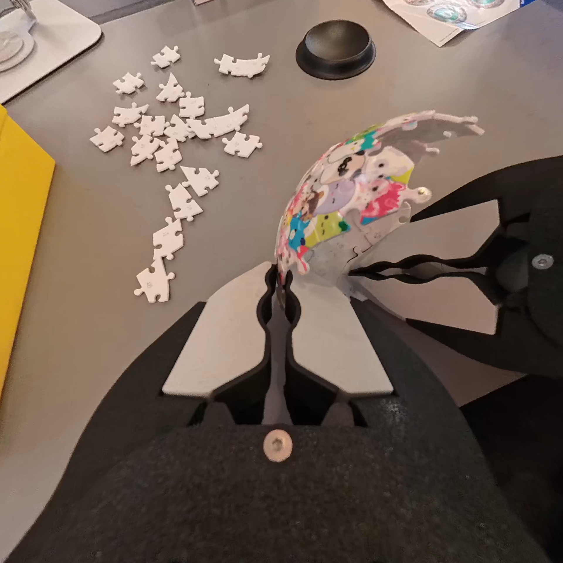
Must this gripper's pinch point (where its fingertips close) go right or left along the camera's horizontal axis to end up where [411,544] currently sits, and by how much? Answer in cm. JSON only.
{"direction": "right", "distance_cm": 2.2}

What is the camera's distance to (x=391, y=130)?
90mm

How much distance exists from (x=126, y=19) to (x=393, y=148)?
47.5 centimetres

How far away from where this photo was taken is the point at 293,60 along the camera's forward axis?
0.909ft

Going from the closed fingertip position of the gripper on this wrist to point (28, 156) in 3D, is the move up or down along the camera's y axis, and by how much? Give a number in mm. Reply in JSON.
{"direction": "up", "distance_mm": 105}

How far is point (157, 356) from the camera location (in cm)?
7.3

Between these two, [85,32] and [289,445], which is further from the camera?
[85,32]

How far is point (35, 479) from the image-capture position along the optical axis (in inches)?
6.25

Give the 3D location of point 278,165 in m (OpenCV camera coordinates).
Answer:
(-0.003, -0.113, 0.230)

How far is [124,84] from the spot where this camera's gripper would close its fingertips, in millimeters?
319

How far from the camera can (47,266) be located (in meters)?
0.21

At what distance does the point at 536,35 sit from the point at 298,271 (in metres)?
0.42

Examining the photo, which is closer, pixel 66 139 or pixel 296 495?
pixel 296 495

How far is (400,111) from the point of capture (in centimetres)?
24.1

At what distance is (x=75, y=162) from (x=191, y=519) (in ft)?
1.10

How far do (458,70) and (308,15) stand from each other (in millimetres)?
199

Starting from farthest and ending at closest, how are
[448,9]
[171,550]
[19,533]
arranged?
[448,9]
[19,533]
[171,550]

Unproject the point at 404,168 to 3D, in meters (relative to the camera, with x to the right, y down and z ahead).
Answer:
(0.040, -0.037, 0.077)

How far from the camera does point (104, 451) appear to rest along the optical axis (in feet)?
0.17

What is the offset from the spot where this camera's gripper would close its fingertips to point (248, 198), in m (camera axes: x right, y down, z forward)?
(-0.029, -0.068, 0.077)

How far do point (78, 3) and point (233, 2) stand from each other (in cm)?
23.8

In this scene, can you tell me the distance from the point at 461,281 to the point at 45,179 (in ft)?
1.17

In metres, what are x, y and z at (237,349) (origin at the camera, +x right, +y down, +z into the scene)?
(-0.014, 0.021, 0.075)

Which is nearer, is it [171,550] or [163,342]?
[171,550]

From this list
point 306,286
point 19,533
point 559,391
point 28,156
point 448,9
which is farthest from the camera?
point 448,9

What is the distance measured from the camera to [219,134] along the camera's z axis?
0.24m

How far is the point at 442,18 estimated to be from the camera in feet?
0.92
